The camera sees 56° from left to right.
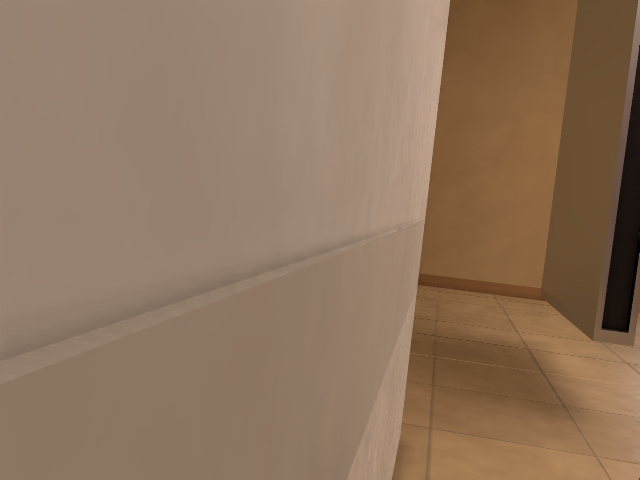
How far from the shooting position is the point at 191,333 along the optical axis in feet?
0.342

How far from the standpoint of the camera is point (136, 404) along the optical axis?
87 millimetres

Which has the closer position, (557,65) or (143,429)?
(143,429)

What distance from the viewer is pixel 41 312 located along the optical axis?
71mm

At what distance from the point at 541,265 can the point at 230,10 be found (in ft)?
16.852

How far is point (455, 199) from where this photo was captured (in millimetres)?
5031

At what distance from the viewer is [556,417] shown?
1975 millimetres

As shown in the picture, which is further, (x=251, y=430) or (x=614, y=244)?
(x=614, y=244)

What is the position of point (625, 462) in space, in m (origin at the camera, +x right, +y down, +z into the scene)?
(0.830, 0.605, 1.650)

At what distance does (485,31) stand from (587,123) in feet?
9.426

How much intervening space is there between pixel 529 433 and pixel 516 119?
360.5 cm

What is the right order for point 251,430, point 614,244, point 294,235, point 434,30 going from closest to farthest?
point 251,430
point 294,235
point 434,30
point 614,244

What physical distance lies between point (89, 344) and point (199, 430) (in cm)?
4.4

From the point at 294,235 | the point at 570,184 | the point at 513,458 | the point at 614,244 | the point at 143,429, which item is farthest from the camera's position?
the point at 570,184

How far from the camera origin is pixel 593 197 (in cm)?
212.1

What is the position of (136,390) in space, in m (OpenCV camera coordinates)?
(-0.026, 0.021, 0.087)

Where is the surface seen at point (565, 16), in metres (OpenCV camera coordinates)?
(1.942, -1.768, 4.802)

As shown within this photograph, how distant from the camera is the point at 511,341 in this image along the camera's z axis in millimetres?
3141

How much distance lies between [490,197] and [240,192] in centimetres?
505.2

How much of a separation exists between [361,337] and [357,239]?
6.7cm

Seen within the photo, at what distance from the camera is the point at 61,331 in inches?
2.98

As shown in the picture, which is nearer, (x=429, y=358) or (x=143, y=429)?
(x=143, y=429)

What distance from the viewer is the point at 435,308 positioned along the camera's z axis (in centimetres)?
396.5
